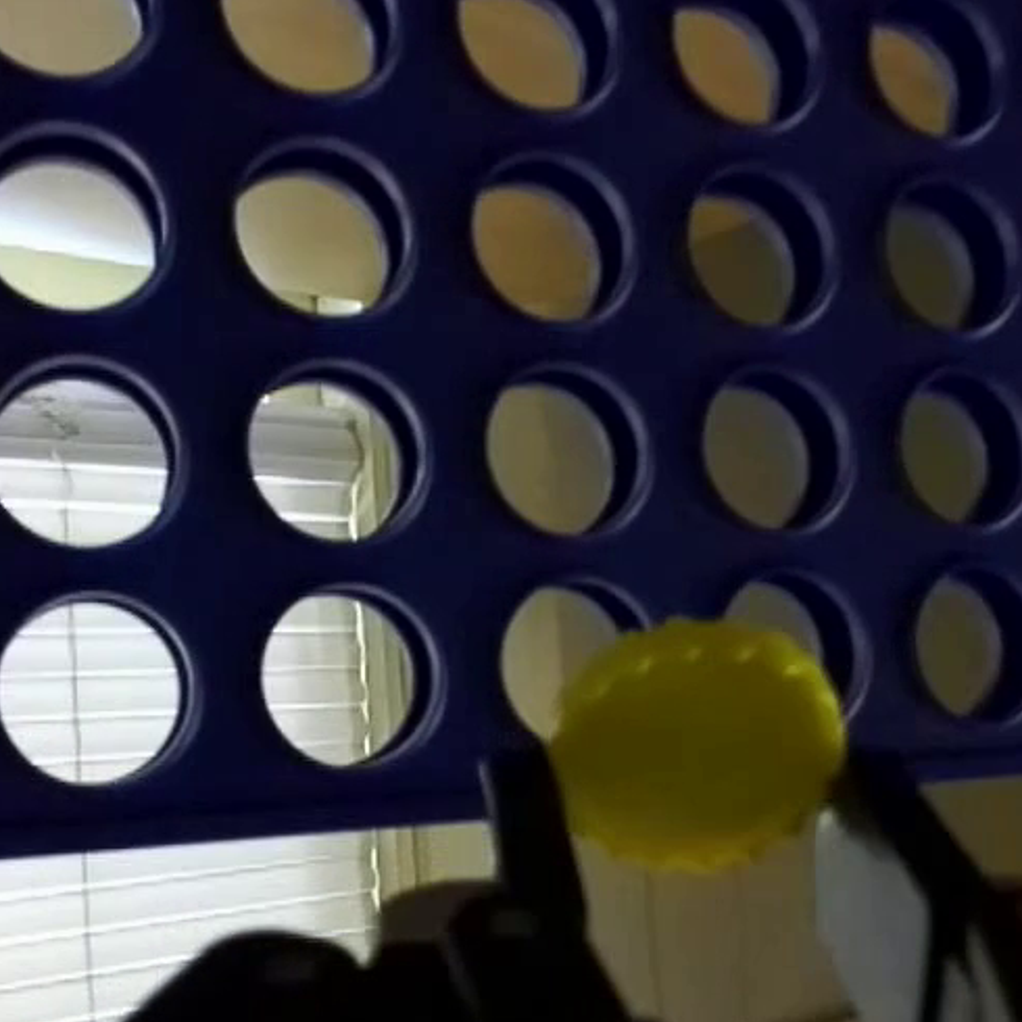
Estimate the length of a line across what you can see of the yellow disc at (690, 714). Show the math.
Actual span ~ 2.9 cm
Endpoints: (665, 623), (732, 868)
Span in the image = sqrt((732 - 665)**2 + (868 - 623)**2) = 254 px
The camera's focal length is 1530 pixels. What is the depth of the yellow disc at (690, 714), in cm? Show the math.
Depth = focal length * actual span / span in the image = 1530 * 2.9 / 254 = 17.5 cm
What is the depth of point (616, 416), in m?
0.232
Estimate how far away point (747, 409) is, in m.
0.250
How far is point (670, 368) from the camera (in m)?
0.234
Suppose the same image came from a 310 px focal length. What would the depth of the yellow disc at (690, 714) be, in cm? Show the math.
Depth = focal length * actual span / span in the image = 310 * 2.9 / 254 = 3.5 cm
